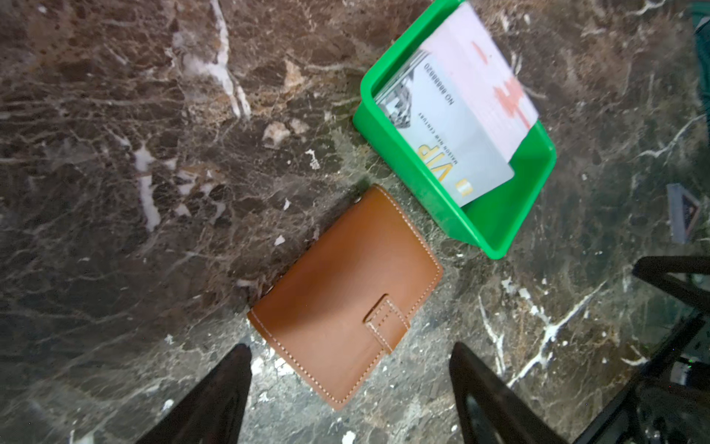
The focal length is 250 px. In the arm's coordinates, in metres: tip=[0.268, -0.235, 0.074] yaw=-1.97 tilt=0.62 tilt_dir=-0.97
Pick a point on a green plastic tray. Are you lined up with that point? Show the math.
Green plastic tray: at (496, 226)
Spot straight below the gripper: (314, 316)
Gap right in the image ≈ 0.122 m
Gap up in the image ≈ 0.046 m
Image right, in the arm's axes = (cos(yaw), sin(yaw)) = (cos(-1.97), sin(-1.97)) = (-0.389, -0.921)
Image up, in the arm's axes = (-sin(yaw), cos(yaw)) = (0.921, -0.389)
Move = gap right * image right + gap up * image up = 0.122 * (-0.389, -0.921) + 0.046 * (0.921, -0.389) = (-0.005, -0.130) m
New position = tip + move = (0.268, -0.235) + (-0.005, -0.130) = (0.263, -0.365) m
Length of the move = sqrt((-0.005)^2 + (-0.130)^2) = 0.130 m
Lined up (within 0.02 m)? 0.130 >= 0.02, so no
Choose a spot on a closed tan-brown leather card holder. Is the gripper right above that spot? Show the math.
Closed tan-brown leather card holder: at (346, 296)
Spot straight below the gripper: (314, 316)
Gap right in the image ≈ 0.019 m
Gap up in the image ≈ 0.009 m
Image right, in the arm's axes = (cos(yaw), sin(yaw)) = (cos(-1.97), sin(-1.97)) = (-0.389, -0.921)
Image up, in the arm's axes = (-sin(yaw), cos(yaw)) = (0.921, -0.389)
Move = gap right * image right + gap up * image up = 0.019 * (-0.389, -0.921) + 0.009 * (0.921, -0.389) = (0.001, -0.021) m
New position = tip + move = (0.268, -0.235) + (0.001, -0.021) = (0.269, -0.256) m
Length of the move = sqrt(0.001^2 + (-0.021)^2) = 0.021 m
Lined up (within 0.02 m)? 0.021 >= 0.02, so no
